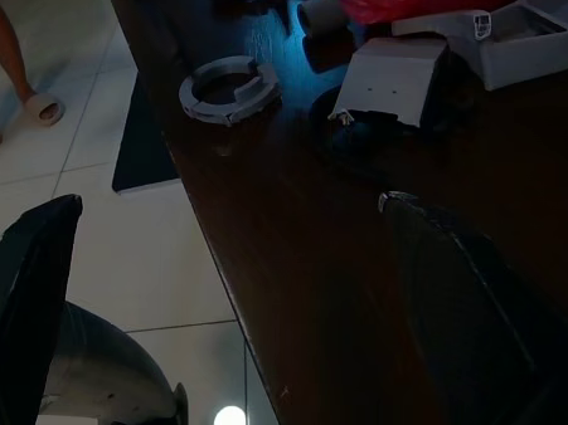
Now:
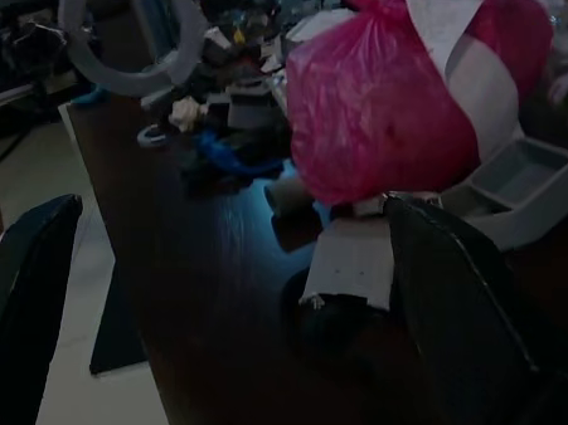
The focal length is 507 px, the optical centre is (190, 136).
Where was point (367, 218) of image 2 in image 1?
[406, 37]
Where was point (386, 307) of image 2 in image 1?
[416, 124]
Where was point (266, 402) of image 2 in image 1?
[291, 206]
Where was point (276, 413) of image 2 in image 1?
[300, 215]
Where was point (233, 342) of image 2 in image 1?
[260, 154]
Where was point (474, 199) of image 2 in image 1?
[525, 20]
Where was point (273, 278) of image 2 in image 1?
[302, 96]
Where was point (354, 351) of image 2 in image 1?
[381, 164]
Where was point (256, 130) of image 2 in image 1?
out of view
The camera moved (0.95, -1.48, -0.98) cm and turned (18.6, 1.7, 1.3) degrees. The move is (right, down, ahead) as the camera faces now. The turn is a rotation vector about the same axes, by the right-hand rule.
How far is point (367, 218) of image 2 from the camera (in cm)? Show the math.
Match in image 1: (406, 37)
Lens distortion: small
Corrected for the turn = (406, 37) rotated by (-18.6, -1.7, -1.3) degrees = (386, 199)
Parallax in x = 386 − 367 = 19 px
Pixels from centre = 386 − 190 = 196 px
Depth = (focal length × move right − pixels from centre × move ahead) / parallax = (507 × 0.95 − 196 × (-0.98)) / 19 = (481.65 − (-192.08)) / 19 = 673.73 / 19 = 35.5 cm
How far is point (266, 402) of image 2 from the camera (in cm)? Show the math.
Match in image 1: (291, 206)
Lens distortion: small
Corrected for the turn = (291, 206) rotated by (-18.6, -1.7, -1.3) degrees = (289, 385)
Parallax in x = 289 − 266 = 23 px
Pixels from centre = 289 − 190 = 99 px
Depth = (focal length × move right − pixels from centre × move ahead) / parallax = (507 × 0.95 − 99 × (-0.98)) / 23 = (481.65 − (-97.02)) / 23 = 578.67 / 23 = 25.2 cm
